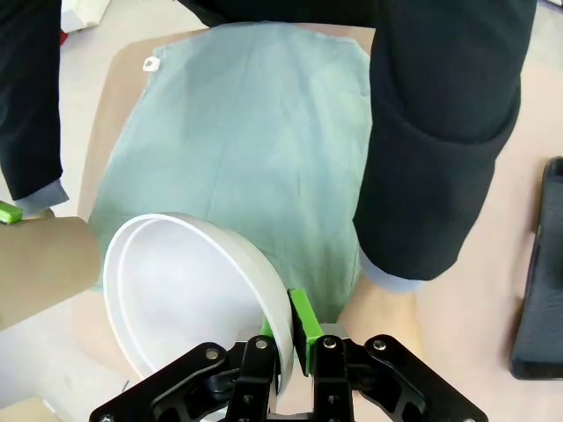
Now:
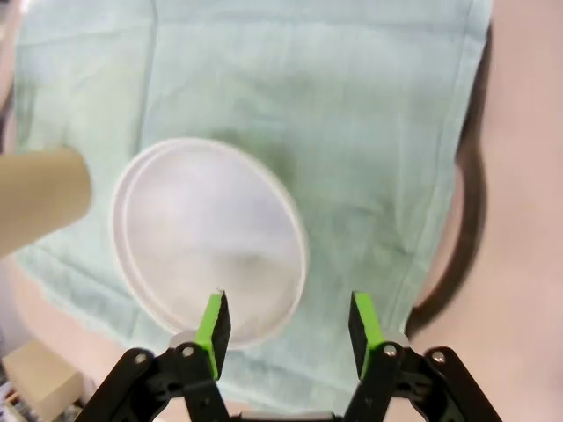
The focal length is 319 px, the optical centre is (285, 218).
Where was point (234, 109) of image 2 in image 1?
[282, 194]
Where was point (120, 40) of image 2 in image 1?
[214, 150]
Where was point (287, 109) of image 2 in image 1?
[308, 195]
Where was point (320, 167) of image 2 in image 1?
[323, 221]
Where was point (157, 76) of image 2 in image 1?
[238, 174]
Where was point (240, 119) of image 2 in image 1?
[285, 199]
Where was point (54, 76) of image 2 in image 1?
[158, 162]
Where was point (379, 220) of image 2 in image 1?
[352, 244]
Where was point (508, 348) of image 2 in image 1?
[436, 317]
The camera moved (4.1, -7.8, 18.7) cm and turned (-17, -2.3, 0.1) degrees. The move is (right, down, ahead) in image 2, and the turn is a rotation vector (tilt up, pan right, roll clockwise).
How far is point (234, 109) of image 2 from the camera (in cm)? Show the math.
Same point in image 1: (282, 194)
Lens distortion: small
Corrected for the turn = (282, 194) rotated by (17, 2.3, -0.1) degrees = (295, 94)
Shift in x = 295 − 234 = 61 px
Pixels from centre = 295 − 285 = 10 px
Depth = (focal length × move right − pixels from centre × move ahead) / shift = (319 × 4.1 − 10 × 18.7) / 61 = (1307.9 − 187) / 61 = 1120.9 / 61 = 18.4 cm
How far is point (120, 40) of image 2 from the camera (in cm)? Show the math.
Same point in image 1: (214, 150)
Lens distortion: too large to triangulate
Depth by eye ≈ 18.6 cm
